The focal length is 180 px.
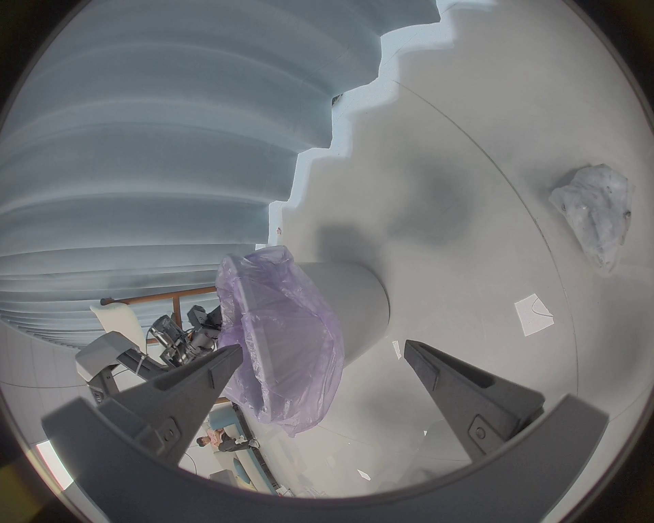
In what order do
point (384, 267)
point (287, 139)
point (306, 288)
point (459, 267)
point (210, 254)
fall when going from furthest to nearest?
point (210, 254) > point (287, 139) > point (384, 267) > point (459, 267) > point (306, 288)

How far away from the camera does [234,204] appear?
538 mm

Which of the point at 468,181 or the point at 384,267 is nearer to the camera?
the point at 468,181

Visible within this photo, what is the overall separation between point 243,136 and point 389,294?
0.489 m

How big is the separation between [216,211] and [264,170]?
218mm

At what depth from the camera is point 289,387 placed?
13.1cm

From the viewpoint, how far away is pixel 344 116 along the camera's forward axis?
0.340 m

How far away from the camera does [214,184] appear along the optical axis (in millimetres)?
369

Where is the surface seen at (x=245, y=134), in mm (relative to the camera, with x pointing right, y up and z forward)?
(-198, 310, 354)

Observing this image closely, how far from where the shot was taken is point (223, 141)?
0.336 m

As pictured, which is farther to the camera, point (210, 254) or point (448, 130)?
point (210, 254)

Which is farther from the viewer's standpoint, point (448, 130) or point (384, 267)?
point (384, 267)

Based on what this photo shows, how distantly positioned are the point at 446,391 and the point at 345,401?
1.528 feet

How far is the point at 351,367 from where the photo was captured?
0.377 meters

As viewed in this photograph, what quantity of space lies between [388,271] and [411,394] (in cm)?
23.6

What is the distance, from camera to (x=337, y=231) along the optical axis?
15.40 inches

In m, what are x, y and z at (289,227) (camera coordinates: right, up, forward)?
(-0.117, 0.108, 0.547)

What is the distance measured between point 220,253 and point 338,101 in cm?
66.6

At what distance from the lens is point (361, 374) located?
0.354m

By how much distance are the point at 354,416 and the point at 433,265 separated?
427mm

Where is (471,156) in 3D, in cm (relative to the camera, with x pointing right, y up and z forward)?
(19.6, 14.2, 17.6)

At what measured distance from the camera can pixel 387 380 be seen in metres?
0.301

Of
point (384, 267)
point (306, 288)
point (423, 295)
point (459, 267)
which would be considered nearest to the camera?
point (306, 288)
